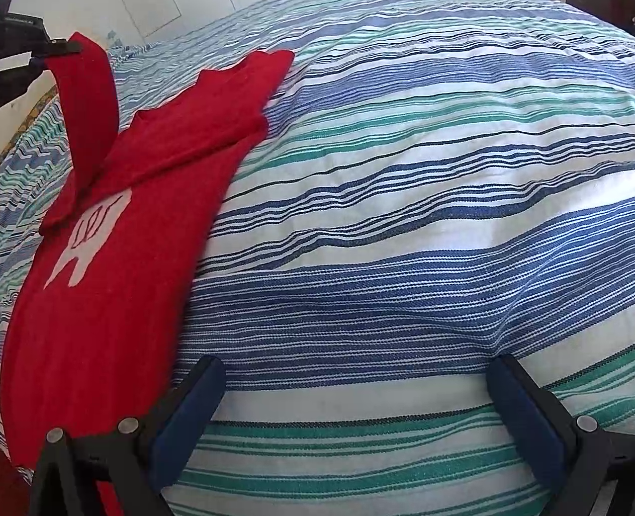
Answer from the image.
Is point (446,38) at less than 20 cm from the camera? (yes/no)
no

Is the white motif at (88,235) at less than 50 cm from the camera? (yes/no)
yes

Is the bed at (450,224) at less than 5.2 cm from the camera? (yes/no)
no

Is point (529,287) at less than 6 cm from the camera? (yes/no)
no

Is point (369,149) at less than 7.5 cm from the camera? (yes/no)
no

Is point (464,253) at less than 5 cm from the camera? (yes/no)
no

I want to know how far point (293,327) is from the camera. Answer in a sentence.
Point (293,327) is at a depth of 11.9 cm.

Between point (128,195) and point (332,281), which is nearer the lens? Answer in a sentence.
Comparing point (332,281) and point (128,195), the smaller distance from the camera belongs to point (332,281).

